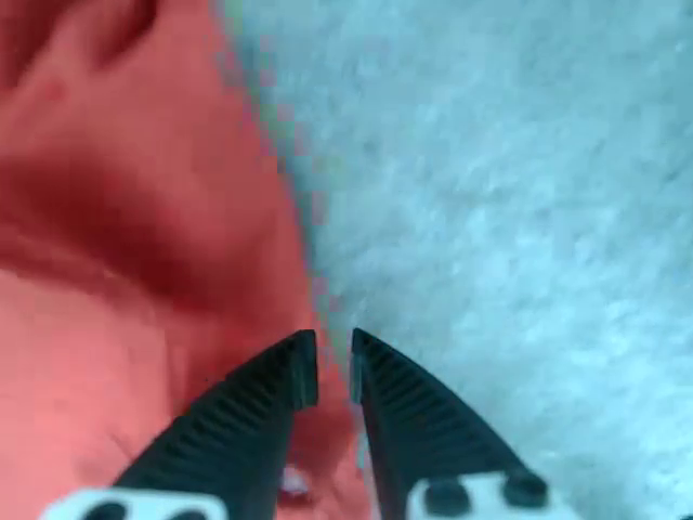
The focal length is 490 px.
Prompt: What's the camera depth reading for the red cloth at <131, 217>?
[1] 73 mm
[2] 123 mm
Response: [2]

Prompt: Could you estimate how far the spot at pixel <112, 223> is from the camera?
[1] 269 mm
[2] 123 mm
[3] 57 mm
Response: [2]

Prompt: What's the distance to the spot at pixel <560, 106> from the camera position?
[1] 125 mm
[2] 75 mm
Response: [1]

Prompt: Distance of the spot at pixel <360, 195> from the lens?
[1] 61 mm
[2] 132 mm
Response: [2]

